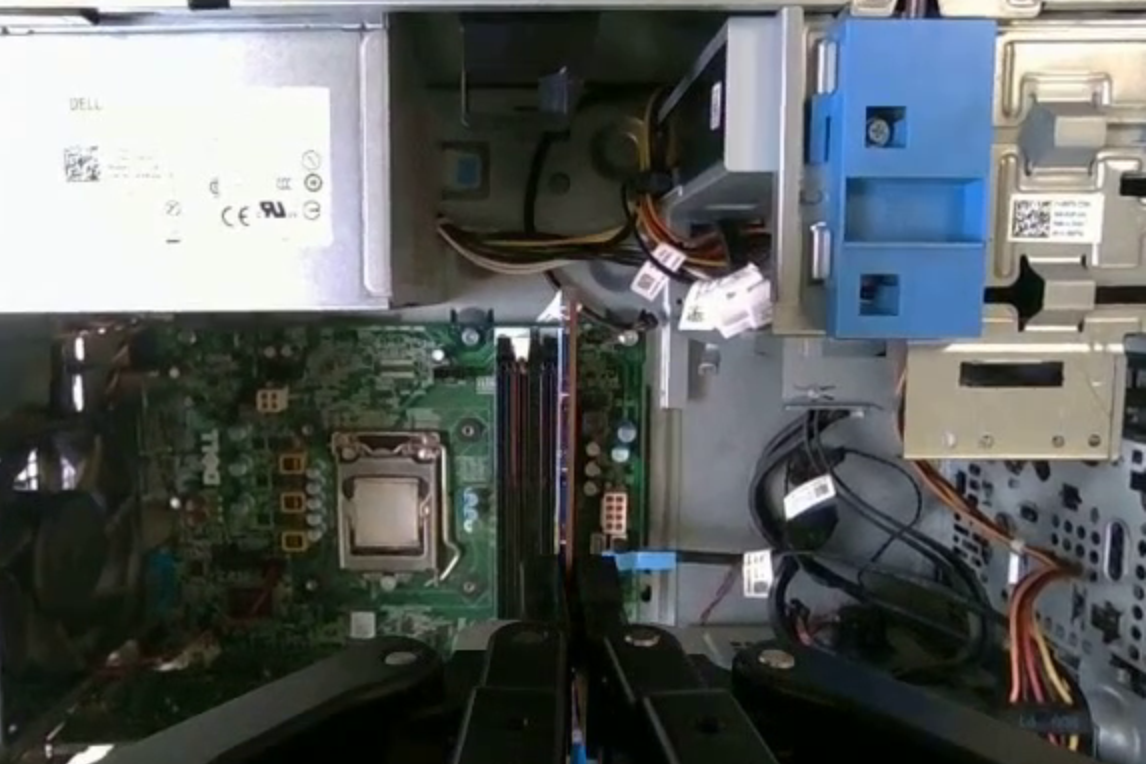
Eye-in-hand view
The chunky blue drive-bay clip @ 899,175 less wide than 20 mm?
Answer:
no
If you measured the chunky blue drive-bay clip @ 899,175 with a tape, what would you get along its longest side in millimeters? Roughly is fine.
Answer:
Roughly 81 mm at its longest.
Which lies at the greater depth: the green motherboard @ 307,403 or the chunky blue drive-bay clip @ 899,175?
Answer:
The green motherboard is farther.
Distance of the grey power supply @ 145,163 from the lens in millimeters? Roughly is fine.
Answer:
The camera is 217 mm from the grey power supply @ 145,163.
